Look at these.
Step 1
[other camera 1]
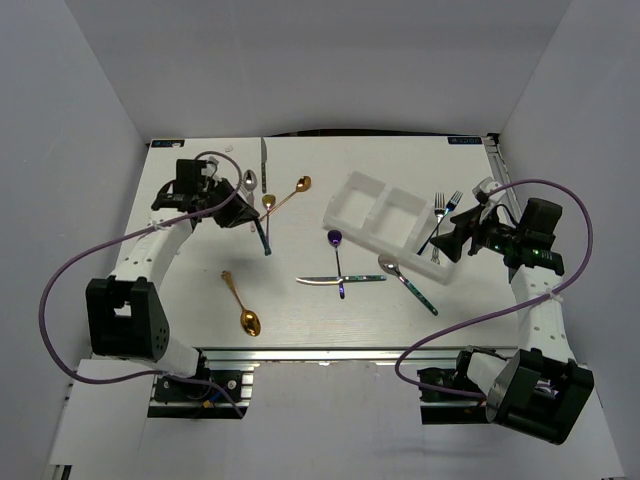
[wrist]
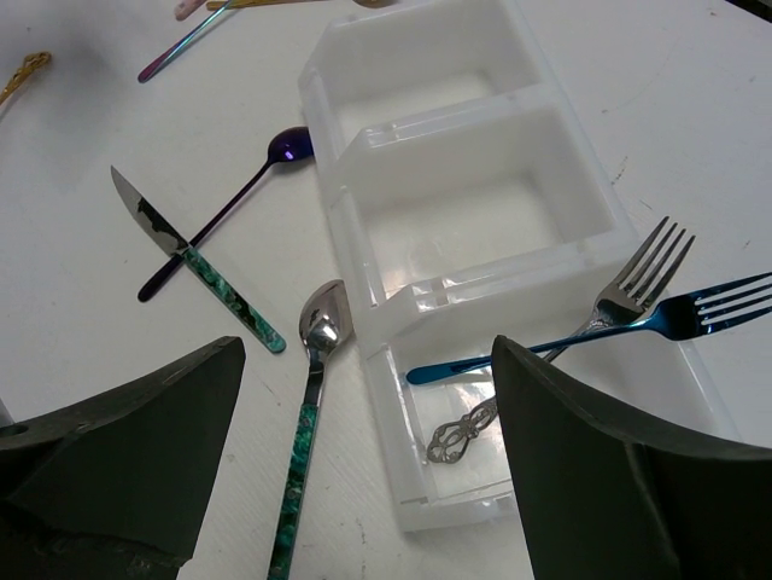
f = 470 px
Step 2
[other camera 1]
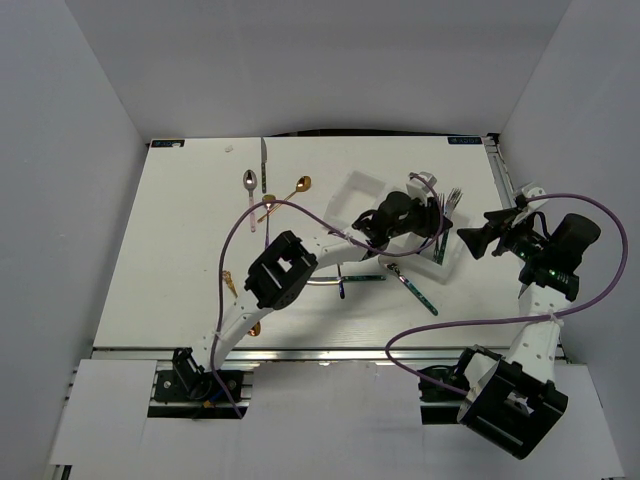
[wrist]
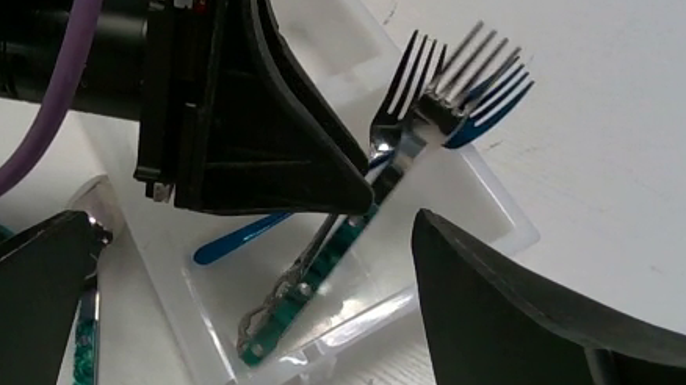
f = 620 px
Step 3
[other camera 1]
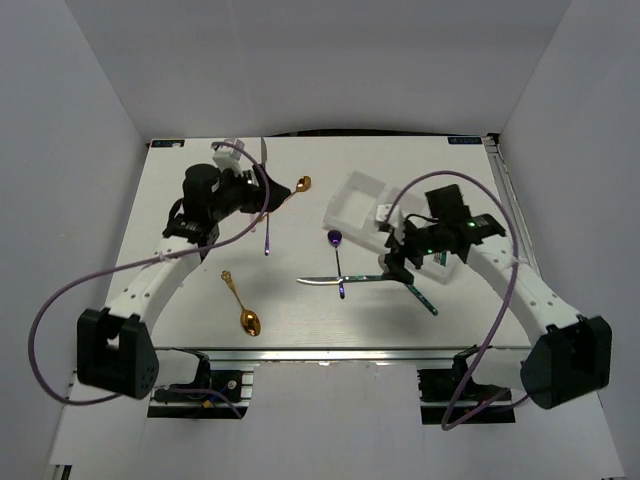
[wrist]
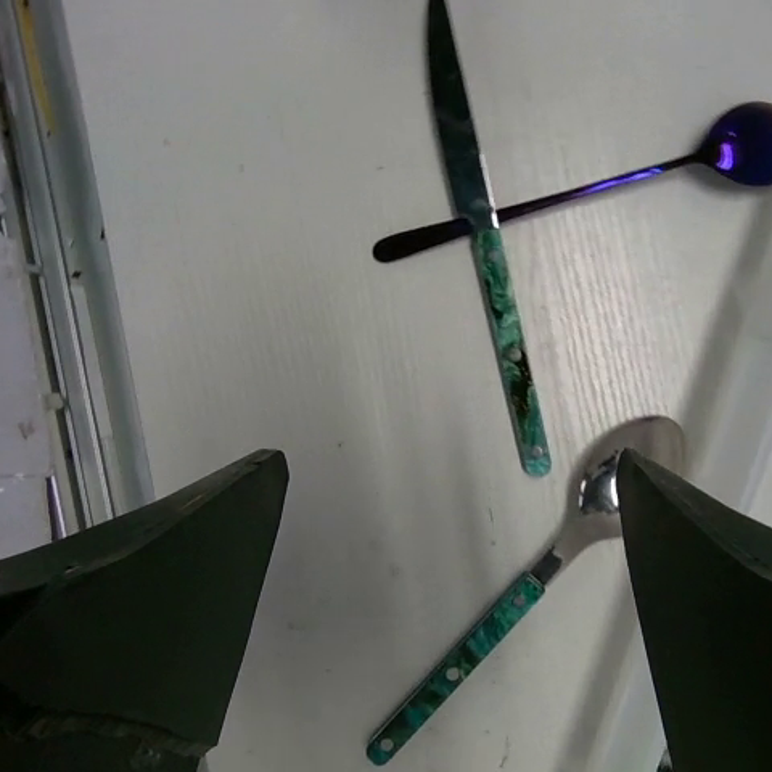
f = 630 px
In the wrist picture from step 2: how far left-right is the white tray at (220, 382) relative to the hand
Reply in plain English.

Seen from the wrist camera, the white tray at (220, 382) is offset from the fingertips by 22 mm left.

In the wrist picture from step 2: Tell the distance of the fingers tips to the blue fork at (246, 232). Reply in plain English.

The Euclidean distance from the gripper fingertips to the blue fork at (246, 232) is 222 mm.

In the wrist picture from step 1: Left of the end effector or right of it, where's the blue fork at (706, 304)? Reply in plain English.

For alignment with the blue fork at (706, 304), the direction of travel is right.

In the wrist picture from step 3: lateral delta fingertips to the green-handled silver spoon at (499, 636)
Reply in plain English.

The sideways correction needed to align the end effector with the green-handled silver spoon at (499, 636) is 17 mm right.

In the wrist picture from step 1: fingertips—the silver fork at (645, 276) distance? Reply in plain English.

The separation between the fingertips and the silver fork at (645, 276) measures 192 mm.

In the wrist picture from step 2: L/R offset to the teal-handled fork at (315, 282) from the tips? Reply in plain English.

Relative to the jaws, the side-to-side position of the teal-handled fork at (315, 282) is 26 mm right.

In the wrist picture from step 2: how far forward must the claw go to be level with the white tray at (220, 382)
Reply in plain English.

Depth-wise, along the approach, the white tray at (220, 382) lies in front of the fingers by 24 mm.

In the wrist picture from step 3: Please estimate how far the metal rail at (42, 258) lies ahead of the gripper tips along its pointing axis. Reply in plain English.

Looking down the gripper's axis, the fingertips are behind the metal rail at (42, 258) by 157 mm.

